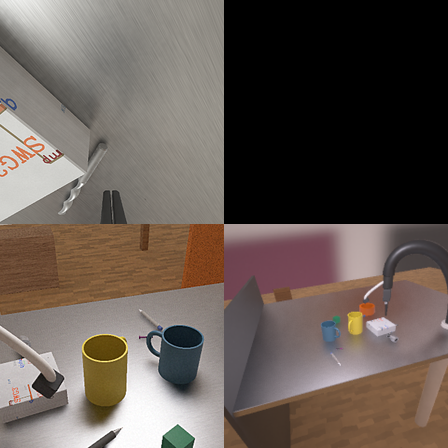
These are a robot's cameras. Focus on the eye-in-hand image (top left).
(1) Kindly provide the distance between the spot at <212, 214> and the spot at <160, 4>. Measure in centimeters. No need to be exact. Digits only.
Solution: 18
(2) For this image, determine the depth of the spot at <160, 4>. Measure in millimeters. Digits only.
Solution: 112
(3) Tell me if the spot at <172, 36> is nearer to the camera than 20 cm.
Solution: yep
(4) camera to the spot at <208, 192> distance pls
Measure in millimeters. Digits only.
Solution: 191
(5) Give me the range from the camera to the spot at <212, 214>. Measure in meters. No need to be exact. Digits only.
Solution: 0.21
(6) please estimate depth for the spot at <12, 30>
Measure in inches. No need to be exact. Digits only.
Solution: 5
